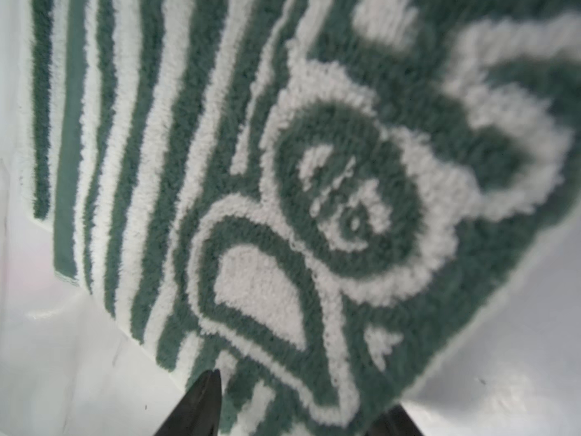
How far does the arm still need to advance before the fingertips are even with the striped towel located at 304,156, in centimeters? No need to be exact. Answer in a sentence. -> Counting only the direction the gripper points, the striped towel located at 304,156 is ahead of the jaw tips by 1 cm.
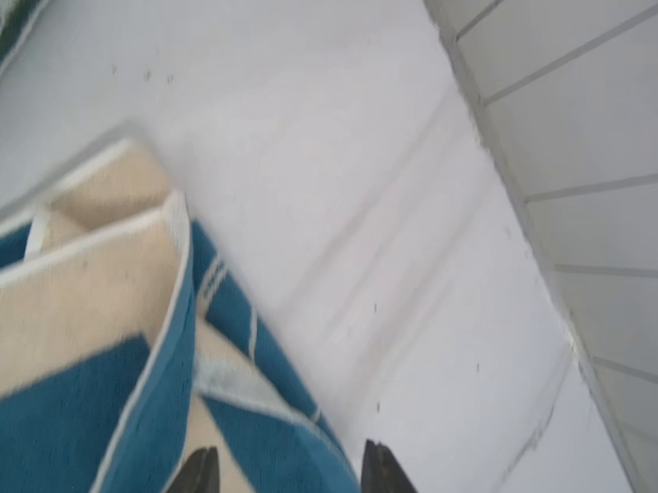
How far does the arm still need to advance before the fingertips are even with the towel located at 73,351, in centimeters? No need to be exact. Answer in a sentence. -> Counting only the direction the gripper points, the towel located at 73,351 is ahead of the jaw tips by 9 cm.
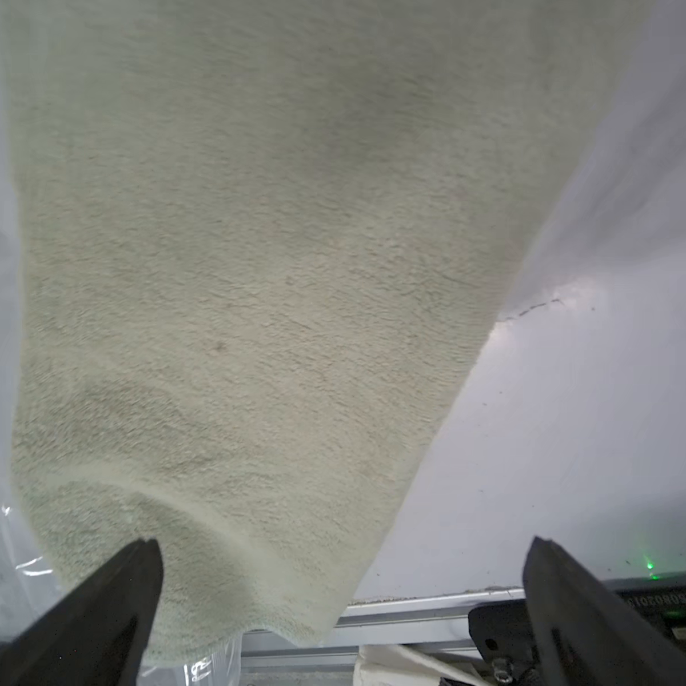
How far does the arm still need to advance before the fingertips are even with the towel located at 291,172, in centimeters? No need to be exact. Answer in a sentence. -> Counting only the direction the gripper points, the towel located at 291,172 is ahead of the jaw tips by 9 cm.
